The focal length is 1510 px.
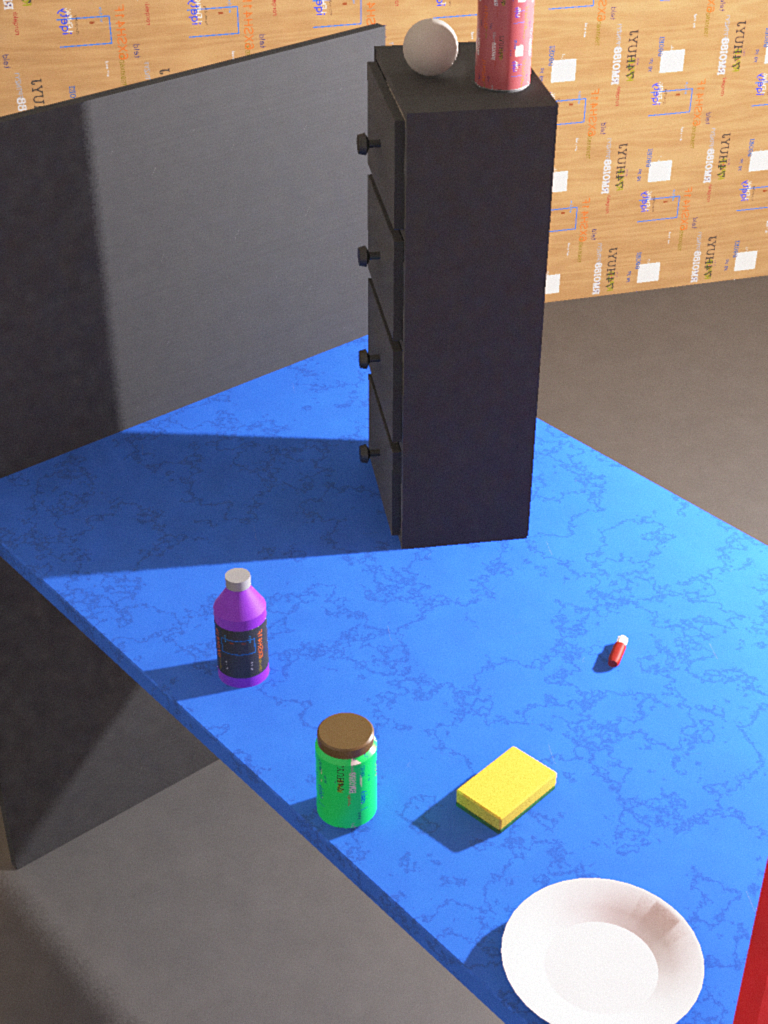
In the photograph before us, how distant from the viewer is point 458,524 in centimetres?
207.8

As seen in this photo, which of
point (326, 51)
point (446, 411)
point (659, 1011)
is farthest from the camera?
point (326, 51)

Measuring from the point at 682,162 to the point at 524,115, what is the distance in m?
2.678

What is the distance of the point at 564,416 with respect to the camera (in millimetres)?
3894

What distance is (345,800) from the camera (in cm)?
162.5

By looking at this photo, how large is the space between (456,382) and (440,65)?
15.50 inches

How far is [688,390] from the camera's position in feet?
13.147

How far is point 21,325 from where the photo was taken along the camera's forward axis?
7.018ft

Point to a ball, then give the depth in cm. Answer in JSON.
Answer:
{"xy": [430, 47], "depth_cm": 180.1}

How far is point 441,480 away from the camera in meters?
2.032

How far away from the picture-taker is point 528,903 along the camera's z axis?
154.3cm

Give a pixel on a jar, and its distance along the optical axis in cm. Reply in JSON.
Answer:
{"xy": [346, 770], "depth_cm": 160.0}

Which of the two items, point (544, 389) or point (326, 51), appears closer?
point (326, 51)

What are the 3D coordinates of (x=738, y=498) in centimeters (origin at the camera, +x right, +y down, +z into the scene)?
(84.1, -3.2, 358.4)

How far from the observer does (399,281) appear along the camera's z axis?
187.5cm

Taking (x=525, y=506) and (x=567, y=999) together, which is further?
(x=525, y=506)

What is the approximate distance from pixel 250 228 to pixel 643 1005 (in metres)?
1.346

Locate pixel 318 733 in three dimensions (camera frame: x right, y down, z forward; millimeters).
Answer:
(-70, 236, 1609)

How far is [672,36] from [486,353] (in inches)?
97.78
